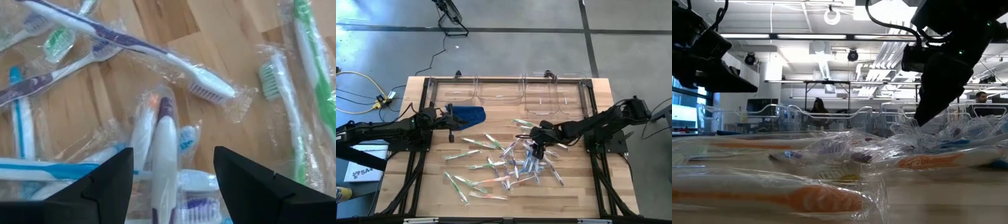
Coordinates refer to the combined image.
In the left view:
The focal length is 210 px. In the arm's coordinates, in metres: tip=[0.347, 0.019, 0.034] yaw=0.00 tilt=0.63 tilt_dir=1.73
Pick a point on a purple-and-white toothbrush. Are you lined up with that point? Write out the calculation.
Purple-and-white toothbrush: pixel (163, 154)
Where the gripper would land if it went straight down: (179, 156)
Offset right in the picture ~ -0.009 m
Offset up in the picture ~ 0.001 m
Picture right, in the arm's axes = (cos(yaw), sin(yaw)) = (cos(0.00), sin(0.00)) = (1.000, 0.000)
Picture up, in the arm's axes = (-sin(yaw), cos(yaw)) = (0.000, 1.000)
Move = offset right * picture right + offset up * picture up = -0.009 * (1.000, 0.000) + 0.001 * (0.000, 1.000) = (-0.009, 0.001) m
New position = tip + move = (0.347, 0.019) + (-0.009, 0.001) = (0.338, 0.020) m
Distance to move = sqrt((-0.009)**2 + 0.001**2) = 0.009 m
Lined up (within 0.02 m)? 0.009 < 0.02, so yes
